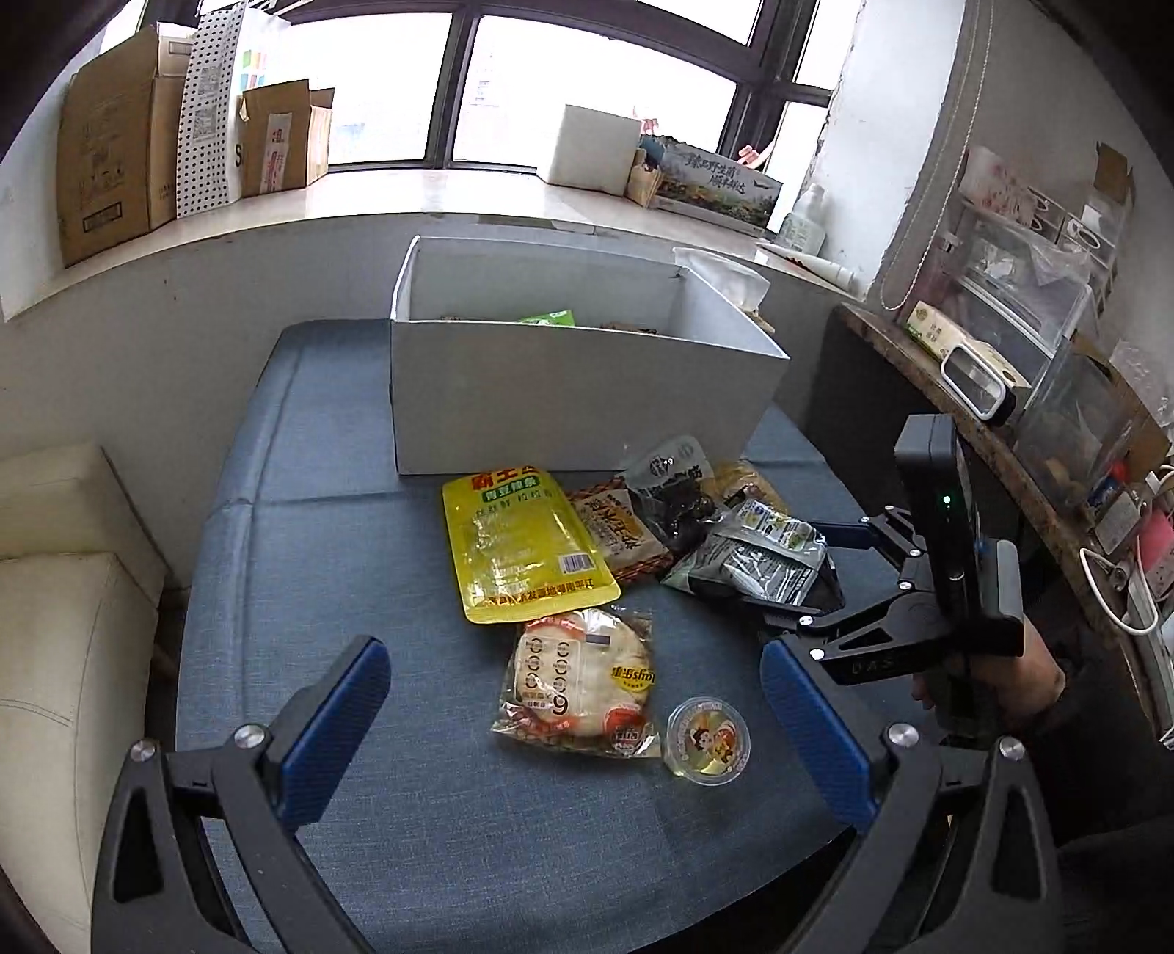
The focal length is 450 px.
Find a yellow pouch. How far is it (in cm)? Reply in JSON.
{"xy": [523, 545], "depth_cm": 26.2}
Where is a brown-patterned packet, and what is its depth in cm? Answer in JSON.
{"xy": [620, 533], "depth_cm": 28.8}
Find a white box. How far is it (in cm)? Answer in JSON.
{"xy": [579, 395], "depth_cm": 29.3}
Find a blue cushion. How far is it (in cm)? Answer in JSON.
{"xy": [292, 556], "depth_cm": 24.0}
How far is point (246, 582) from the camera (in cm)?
21.9
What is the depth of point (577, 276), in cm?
42.1
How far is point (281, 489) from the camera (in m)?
0.272
